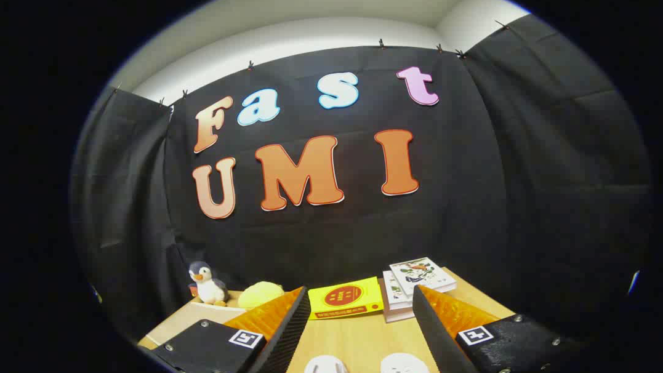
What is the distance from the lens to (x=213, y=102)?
3.131 feet

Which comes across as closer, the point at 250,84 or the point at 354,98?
the point at 354,98

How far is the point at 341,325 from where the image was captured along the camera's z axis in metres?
0.42

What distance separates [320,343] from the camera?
1.148ft

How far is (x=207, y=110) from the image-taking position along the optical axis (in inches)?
37.63

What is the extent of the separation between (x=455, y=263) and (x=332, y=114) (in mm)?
940

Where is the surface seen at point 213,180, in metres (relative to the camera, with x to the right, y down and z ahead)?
(-0.597, -0.053, 0.894)

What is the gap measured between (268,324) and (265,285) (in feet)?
1.86

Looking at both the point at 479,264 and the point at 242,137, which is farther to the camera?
the point at 242,137

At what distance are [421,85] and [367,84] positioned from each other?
0.27 m

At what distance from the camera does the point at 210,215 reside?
0.89 meters

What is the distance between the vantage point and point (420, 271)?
50.8 cm

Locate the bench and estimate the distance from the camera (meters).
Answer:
[359, 340], 0.340 meters

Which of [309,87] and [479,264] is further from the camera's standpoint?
[309,87]

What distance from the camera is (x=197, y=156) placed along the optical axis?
0.93 metres

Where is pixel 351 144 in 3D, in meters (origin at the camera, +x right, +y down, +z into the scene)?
(0.076, -0.198, 0.806)

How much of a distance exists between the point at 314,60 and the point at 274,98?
33.2 centimetres

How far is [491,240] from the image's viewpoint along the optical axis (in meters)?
0.66
